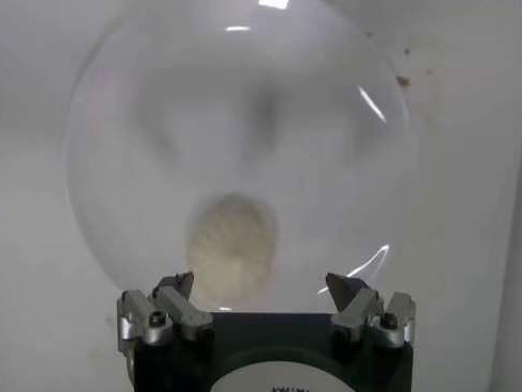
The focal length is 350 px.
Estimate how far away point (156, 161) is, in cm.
31.8
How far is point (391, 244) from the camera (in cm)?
35.9
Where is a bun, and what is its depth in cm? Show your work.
Position in the image: (232, 240)
Edge pixels: (210, 209), (251, 292)
Span in pixels = √((251 − 210)² + (292 − 209)²) = 93 px
Actual span ≈ 8.9 cm
Distance = focal length × actual span ÷ span in pixels = 350 × 8.9 ÷ 93 = 33.5 cm
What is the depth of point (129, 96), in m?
0.31
